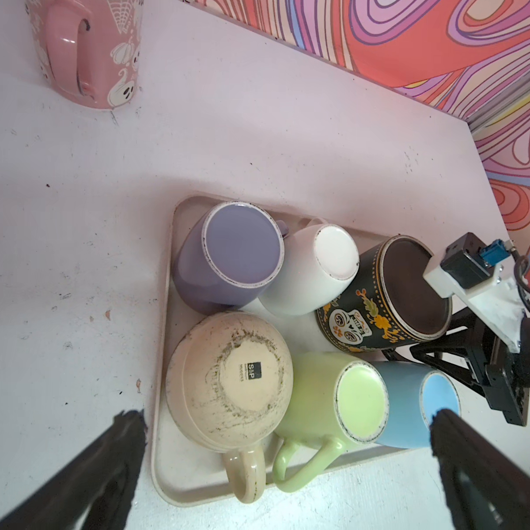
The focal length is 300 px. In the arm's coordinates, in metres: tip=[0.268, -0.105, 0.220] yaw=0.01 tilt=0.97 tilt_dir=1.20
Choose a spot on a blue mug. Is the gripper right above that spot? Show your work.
Blue mug: pixel (426, 403)
Where the gripper would land: (191, 413)
Offset right in the image ≈ 0.203 m
Offset up in the image ≈ 0.004 m
Image right, in the arm's axes = (cos(yaw), sin(yaw)) = (cos(0.01), sin(0.01)) = (1.000, 0.010)
Image up, in the arm's axes = (-sin(yaw), cos(yaw)) = (-0.010, 1.000)
Move = offset right × image right + offset up × image up = 0.203 × (1.000, 0.010) + 0.004 × (-0.010, 1.000) = (0.203, 0.006) m
Target = tip + move = (0.268, -0.105) + (0.203, 0.006) = (0.471, -0.099) m
Length of the move = √(0.203² + 0.006²) = 0.203 m
Lined up (within 0.02 m)? 0.203 ≥ 0.02, so no
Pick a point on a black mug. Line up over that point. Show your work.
Black mug: pixel (366, 316)
Where the gripper would land: (191, 413)
Offset right in the image ≈ 0.157 m
Offset up in the image ≈ 0.077 m
Image right, in the arm's axes = (cos(yaw), sin(yaw)) = (cos(0.01), sin(0.01)) = (1.000, 0.010)
Image up, in the arm's axes = (-sin(yaw), cos(yaw)) = (-0.010, 1.000)
Move = offset right × image right + offset up × image up = 0.157 × (1.000, 0.010) + 0.077 × (-0.010, 1.000) = (0.156, 0.079) m
Target = tip + move = (0.268, -0.105) + (0.156, 0.079) = (0.424, -0.026) m
Length of the move = √(0.156² + 0.079²) = 0.175 m
Lined up already (within 0.02 m)? 0.175 ≥ 0.02, so no
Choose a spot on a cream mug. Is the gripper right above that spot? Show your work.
Cream mug: pixel (229, 381)
Where the gripper would land: (191, 413)
Offset right in the image ≈ 0.021 m
Offset up in the image ≈ 0.020 m
Image right, in the arm's axes = (cos(yaw), sin(yaw)) = (cos(0.01), sin(0.01)) = (1.000, 0.010)
Image up, in the arm's axes = (-sin(yaw), cos(yaw)) = (-0.010, 1.000)
Move = offset right × image right + offset up × image up = 0.021 × (1.000, 0.010) + 0.020 × (-0.010, 1.000) = (0.021, 0.020) m
Target = tip + move = (0.268, -0.105) + (0.021, 0.020) = (0.289, -0.085) m
Length of the move = √(0.021² + 0.020²) = 0.029 m
Lined up (within 0.02 m)? 0.029 ≥ 0.02, so no
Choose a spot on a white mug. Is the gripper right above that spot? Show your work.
White mug: pixel (321, 271)
Where the gripper would land: (191, 413)
Offset right in the image ≈ 0.093 m
Offset up in the image ≈ 0.104 m
Image right, in the arm's axes = (cos(yaw), sin(yaw)) = (cos(0.01), sin(0.01)) = (1.000, 0.010)
Image up, in the arm's axes = (-sin(yaw), cos(yaw)) = (-0.010, 1.000)
Move = offset right × image right + offset up × image up = 0.093 × (1.000, 0.010) + 0.104 × (-0.010, 1.000) = (0.092, 0.105) m
Target = tip + move = (0.268, -0.105) + (0.092, 0.105) = (0.360, 0.000) m
Length of the move = √(0.092² + 0.105²) = 0.140 m
Lined up (within 0.02 m)? 0.140 ≥ 0.02, so no
